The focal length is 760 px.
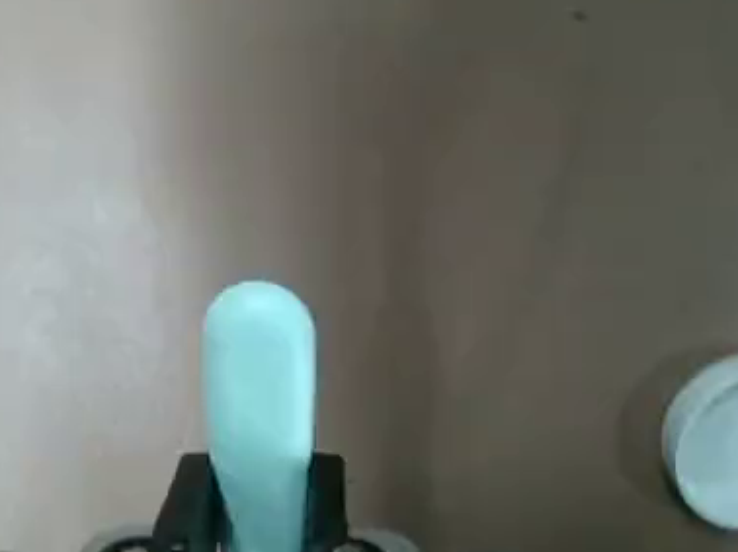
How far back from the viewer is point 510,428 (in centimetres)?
36.9

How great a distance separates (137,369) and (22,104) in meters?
0.125

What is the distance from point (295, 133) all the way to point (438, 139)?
0.197 feet

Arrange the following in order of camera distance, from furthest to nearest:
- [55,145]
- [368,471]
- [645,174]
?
[368,471] → [645,174] → [55,145]

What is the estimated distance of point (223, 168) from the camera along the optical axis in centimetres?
31.3

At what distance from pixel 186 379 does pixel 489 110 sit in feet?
0.582

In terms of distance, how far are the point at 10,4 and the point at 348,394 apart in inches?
8.62

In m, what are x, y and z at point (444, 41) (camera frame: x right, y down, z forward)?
(0.030, -0.096, 0.309)

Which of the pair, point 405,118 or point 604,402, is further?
point 604,402

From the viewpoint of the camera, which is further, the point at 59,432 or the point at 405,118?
the point at 59,432

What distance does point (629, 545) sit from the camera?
1.309 ft

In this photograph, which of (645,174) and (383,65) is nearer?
(383,65)

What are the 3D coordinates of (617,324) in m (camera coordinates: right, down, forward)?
(0.114, 0.022, 0.360)

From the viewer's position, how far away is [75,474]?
0.346m

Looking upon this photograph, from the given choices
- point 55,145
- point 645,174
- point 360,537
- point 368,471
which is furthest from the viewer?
point 368,471

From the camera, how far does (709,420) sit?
14.64 inches

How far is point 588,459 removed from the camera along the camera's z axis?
0.380 m

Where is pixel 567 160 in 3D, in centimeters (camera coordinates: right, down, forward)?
(8.4, -5.0, 33.2)

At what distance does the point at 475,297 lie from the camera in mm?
346

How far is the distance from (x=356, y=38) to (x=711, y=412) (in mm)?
240

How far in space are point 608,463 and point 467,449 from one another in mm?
71

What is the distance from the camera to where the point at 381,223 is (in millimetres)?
329

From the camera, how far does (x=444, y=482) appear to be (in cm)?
37.3
